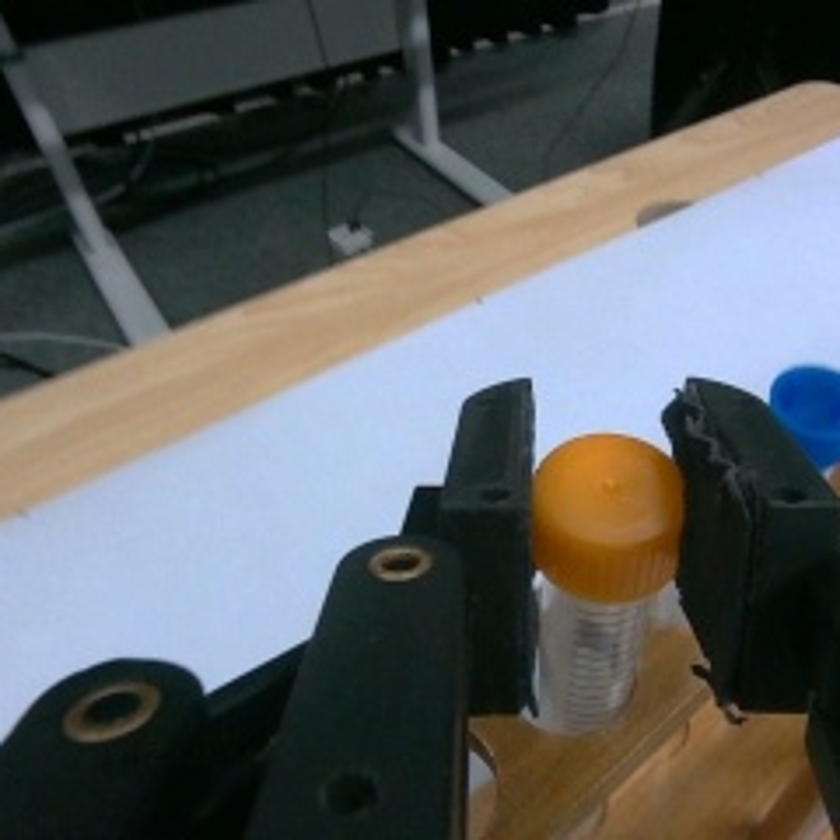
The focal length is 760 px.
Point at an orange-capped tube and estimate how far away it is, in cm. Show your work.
Position in the image: (610, 491)
Edges: (547, 584), (666, 584)
Apparent size = 666 - 547 = 119 px
True size ≈ 1.4 cm
Depth = focal length * true size / apparent size = 760 * 1.4 / 119 = 8.9 cm
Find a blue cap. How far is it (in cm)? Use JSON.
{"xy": [820, 404], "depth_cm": 13.0}
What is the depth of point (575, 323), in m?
0.342
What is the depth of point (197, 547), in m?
0.257
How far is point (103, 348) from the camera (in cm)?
130.4
